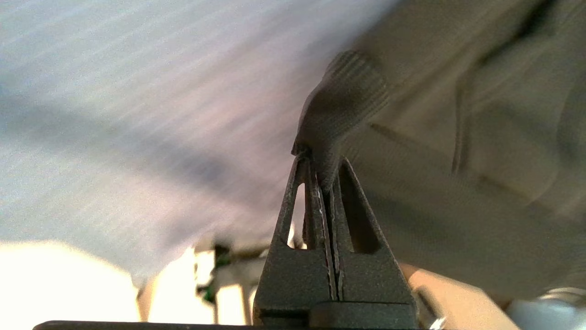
(1) Give me the range from the camera to the spot at [116, 125]. Use inches.
Solution: 5.3 inches
(2) Pick the farther one: the spot at [87, 101] or the spot at [107, 191].
Solution: the spot at [107, 191]
(3) please estimate depth for the spot at [125, 59]
Use inches.
Solution: 4.9 inches
(4) Tell me the distance from the camera to the spot at [100, 131]. Use inches.
Solution: 5.3 inches
